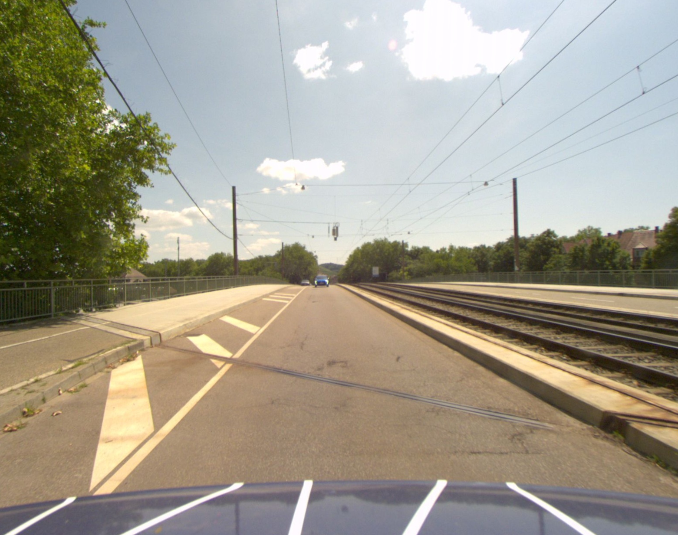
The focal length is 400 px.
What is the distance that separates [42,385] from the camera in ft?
17.5

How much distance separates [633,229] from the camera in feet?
271

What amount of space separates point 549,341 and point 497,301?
8.28m

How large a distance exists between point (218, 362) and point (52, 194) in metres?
7.99

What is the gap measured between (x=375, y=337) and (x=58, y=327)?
8788 millimetres

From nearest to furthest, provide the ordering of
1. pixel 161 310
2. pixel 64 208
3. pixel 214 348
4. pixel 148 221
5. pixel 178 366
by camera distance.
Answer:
pixel 178 366 < pixel 214 348 < pixel 64 208 < pixel 148 221 < pixel 161 310

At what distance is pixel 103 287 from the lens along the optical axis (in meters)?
14.8

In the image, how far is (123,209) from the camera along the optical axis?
13151 millimetres

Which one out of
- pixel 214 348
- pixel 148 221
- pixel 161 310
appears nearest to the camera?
pixel 214 348

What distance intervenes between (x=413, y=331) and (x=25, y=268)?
475 inches

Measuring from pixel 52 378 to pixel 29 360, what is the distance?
1.64m

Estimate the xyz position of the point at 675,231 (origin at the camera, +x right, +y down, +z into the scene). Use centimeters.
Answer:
(5239, -549, 6680)

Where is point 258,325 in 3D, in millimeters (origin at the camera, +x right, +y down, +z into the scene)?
(-2792, 1979, 13140)

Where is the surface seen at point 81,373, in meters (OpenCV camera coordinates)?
(-4.20, 1.73, 6.03)

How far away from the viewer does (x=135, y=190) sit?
1421 centimetres

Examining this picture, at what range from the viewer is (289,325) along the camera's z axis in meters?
13.0

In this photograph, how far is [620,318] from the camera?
11.7 m

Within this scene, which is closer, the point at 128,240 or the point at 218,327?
the point at 218,327

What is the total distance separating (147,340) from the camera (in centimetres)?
900

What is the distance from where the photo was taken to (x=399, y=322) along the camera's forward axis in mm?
12139

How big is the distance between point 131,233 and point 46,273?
3.08m

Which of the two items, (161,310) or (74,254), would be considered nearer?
(74,254)

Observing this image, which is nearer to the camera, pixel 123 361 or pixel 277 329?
pixel 123 361
